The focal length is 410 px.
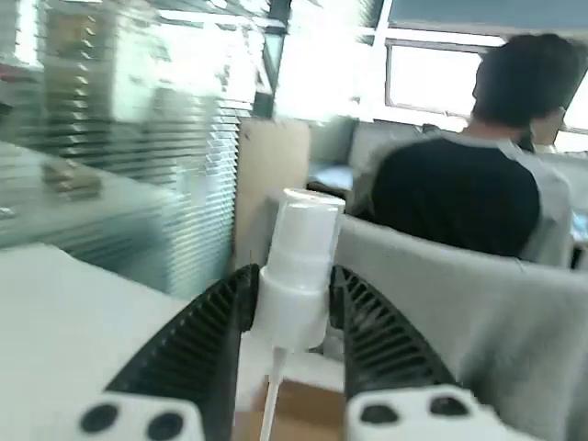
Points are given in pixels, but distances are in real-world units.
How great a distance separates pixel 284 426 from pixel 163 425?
16.36 inches

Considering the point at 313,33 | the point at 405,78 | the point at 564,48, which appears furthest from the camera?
the point at 405,78

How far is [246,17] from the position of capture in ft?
3.838

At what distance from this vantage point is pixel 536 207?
701 millimetres

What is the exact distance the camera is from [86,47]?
0.833 meters

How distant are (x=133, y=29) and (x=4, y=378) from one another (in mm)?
745

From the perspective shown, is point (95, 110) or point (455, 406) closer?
point (455, 406)

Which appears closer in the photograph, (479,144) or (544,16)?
(479,144)

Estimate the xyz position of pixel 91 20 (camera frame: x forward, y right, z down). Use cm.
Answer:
(82.9, -42.2, -40.0)

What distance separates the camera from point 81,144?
2.865 ft

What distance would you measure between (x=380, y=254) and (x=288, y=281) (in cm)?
38.4

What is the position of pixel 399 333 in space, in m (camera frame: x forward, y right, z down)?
(0.098, 0.023, 0.027)

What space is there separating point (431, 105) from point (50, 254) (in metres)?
1.568

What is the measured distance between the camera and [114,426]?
0.068 meters

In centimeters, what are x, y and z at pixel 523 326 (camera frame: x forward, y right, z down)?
(45.4, 24.1, 11.6)

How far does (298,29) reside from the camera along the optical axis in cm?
136.2

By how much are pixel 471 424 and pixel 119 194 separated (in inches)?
40.08

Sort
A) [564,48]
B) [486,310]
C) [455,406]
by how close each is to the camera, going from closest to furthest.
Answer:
[455,406], [486,310], [564,48]

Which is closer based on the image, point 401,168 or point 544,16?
point 401,168

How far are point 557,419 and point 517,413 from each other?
0.040 metres

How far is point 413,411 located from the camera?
0.235 ft

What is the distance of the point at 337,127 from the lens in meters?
1.804

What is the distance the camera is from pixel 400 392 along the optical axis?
7.6 cm
